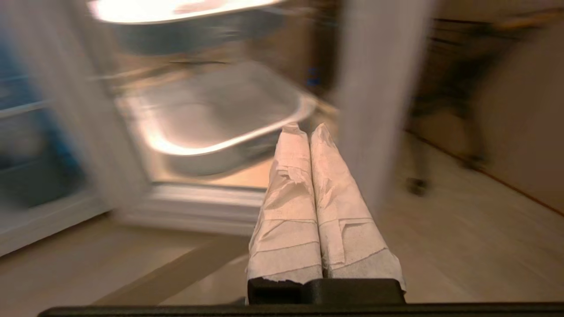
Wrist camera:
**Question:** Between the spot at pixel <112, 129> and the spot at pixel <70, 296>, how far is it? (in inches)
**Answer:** 9.0in

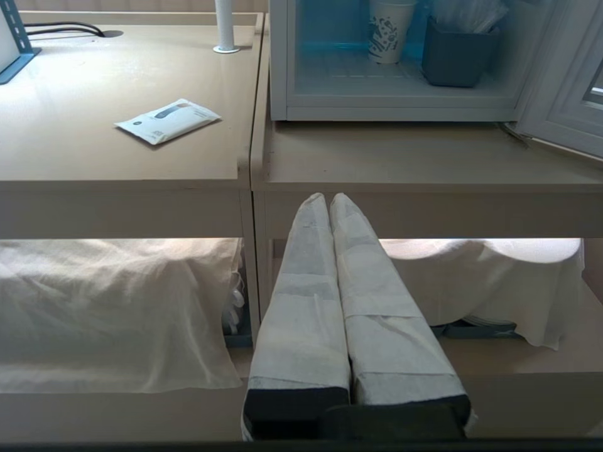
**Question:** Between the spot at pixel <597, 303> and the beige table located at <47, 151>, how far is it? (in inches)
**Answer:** 47.8in

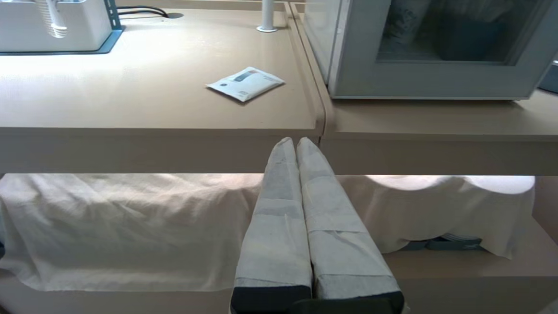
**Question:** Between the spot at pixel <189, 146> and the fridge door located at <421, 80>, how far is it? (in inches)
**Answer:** 16.6in

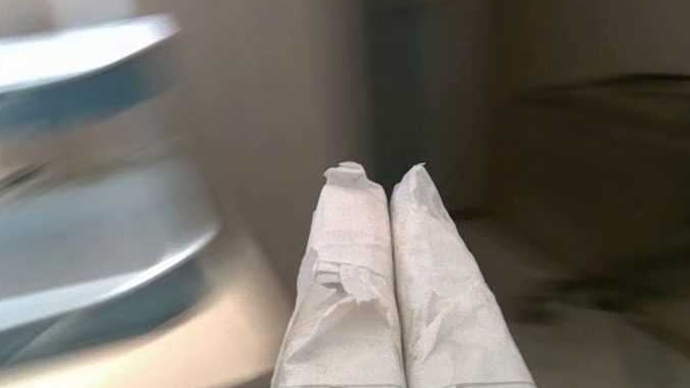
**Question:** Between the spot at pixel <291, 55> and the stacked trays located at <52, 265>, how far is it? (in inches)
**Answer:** 22.9in

